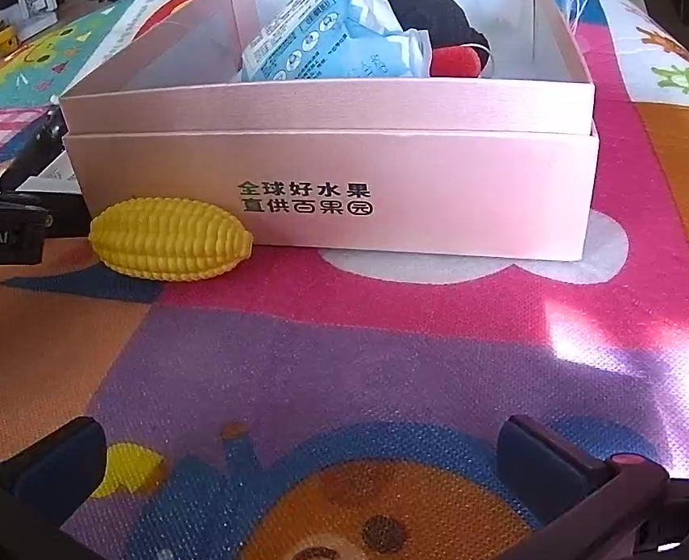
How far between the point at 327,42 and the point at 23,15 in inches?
80.98

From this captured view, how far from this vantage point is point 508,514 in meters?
0.138

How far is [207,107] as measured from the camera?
197mm

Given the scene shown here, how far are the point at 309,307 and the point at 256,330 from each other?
2.0 cm

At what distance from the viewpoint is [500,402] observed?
165 millimetres

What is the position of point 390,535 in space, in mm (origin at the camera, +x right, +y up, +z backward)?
(12, -62, -138)

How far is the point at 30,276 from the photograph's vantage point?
0.236 meters

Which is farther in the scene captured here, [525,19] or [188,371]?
[525,19]

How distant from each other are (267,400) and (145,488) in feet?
0.147

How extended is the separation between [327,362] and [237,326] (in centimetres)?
3.6

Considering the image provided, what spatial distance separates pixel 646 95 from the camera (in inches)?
12.07

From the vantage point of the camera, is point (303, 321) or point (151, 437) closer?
point (151, 437)

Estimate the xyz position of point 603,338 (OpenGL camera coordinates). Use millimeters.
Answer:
(82, -18, -178)

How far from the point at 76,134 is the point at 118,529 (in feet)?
0.495

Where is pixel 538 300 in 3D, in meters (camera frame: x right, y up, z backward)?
(0.065, -0.007, -0.194)

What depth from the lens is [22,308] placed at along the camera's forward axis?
0.724 feet

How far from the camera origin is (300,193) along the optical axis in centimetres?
21.1

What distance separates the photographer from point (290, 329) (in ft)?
0.647

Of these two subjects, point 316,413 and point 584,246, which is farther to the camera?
point 584,246

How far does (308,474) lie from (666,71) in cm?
33.2

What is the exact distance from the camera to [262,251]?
0.230 metres

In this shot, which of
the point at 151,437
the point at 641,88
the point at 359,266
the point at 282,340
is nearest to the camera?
the point at 151,437

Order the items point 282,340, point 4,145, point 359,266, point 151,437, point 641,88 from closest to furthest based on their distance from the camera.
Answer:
point 151,437, point 282,340, point 359,266, point 641,88, point 4,145
